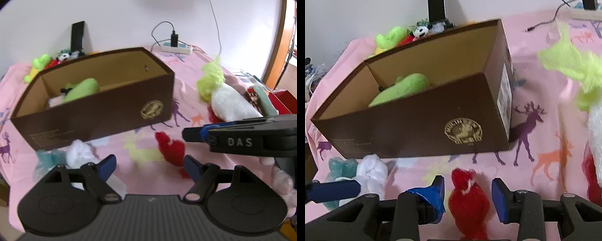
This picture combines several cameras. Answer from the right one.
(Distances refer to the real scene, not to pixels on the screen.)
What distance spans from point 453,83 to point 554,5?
1.959 ft

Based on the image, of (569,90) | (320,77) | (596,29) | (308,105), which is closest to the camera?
(569,90)

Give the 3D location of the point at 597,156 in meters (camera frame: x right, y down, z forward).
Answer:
(0.125, 0.031, 0.157)

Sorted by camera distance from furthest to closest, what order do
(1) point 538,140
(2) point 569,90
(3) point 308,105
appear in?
(3) point 308,105
(2) point 569,90
(1) point 538,140

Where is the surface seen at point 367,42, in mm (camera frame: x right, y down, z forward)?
(-392, -348, 875)

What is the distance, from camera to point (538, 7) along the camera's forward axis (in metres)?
0.60

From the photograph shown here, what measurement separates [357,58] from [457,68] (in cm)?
59.9

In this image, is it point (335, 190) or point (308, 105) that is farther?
point (308, 105)

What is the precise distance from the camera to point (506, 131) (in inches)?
9.82

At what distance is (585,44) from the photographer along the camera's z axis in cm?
38.1

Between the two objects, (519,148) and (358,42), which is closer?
(519,148)

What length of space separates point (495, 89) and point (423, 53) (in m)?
0.24

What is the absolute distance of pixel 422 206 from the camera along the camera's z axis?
3.65 inches

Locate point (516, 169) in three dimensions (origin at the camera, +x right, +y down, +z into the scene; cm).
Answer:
(7.1, 5.5, 23.1)

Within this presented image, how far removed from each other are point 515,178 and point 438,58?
28.6cm

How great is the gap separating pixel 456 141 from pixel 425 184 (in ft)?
0.23

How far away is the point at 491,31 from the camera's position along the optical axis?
13.86 inches

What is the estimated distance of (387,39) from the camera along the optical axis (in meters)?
0.74

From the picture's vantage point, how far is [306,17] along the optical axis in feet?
3.00

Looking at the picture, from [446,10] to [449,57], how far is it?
0.42m

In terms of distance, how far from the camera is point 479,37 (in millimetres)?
367

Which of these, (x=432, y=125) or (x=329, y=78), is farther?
(x=329, y=78)

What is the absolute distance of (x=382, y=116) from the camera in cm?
25.0
